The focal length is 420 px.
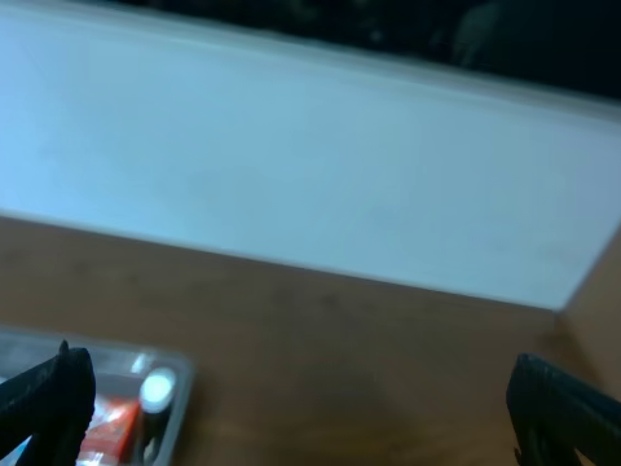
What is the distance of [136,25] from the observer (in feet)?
1.947

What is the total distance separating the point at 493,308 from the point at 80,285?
0.731 metres

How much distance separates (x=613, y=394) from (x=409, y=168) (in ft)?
1.565

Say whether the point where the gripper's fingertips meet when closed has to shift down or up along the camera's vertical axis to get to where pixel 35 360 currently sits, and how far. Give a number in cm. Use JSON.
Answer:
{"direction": "down", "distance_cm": 11.0}

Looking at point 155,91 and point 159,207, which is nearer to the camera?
point 155,91

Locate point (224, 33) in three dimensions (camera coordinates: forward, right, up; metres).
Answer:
(0.606, -0.126, 0.292)

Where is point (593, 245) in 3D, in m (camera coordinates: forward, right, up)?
(0.753, 0.503, -0.022)

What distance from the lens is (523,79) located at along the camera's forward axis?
25.14 inches

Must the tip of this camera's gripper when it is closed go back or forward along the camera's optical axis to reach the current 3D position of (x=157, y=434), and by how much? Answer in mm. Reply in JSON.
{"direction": "forward", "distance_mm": 325}

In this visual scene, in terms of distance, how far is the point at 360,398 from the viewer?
58.1cm

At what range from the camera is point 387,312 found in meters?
0.738

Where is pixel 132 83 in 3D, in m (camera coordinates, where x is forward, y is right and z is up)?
(0.625, -0.269, 0.226)

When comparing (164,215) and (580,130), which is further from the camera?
(164,215)

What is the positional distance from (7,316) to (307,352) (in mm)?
438

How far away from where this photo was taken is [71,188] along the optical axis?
2.370 feet

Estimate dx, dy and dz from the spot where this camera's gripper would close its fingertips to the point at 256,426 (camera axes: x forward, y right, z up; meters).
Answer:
(0.425, -0.064, -0.206)

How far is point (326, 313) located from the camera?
71.1cm

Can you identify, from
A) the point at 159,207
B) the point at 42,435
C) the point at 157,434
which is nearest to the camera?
the point at 42,435

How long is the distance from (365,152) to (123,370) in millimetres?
462

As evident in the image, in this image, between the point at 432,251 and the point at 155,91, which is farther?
the point at 432,251

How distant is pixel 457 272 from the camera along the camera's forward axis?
0.794m

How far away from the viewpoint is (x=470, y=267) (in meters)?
0.788

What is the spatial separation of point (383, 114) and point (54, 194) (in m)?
0.583

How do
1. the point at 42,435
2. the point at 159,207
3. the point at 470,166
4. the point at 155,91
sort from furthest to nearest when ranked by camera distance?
the point at 159,207 > the point at 470,166 > the point at 155,91 > the point at 42,435

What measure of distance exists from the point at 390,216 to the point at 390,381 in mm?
273

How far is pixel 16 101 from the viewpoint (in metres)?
0.643

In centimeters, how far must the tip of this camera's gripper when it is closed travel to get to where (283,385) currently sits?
51.5
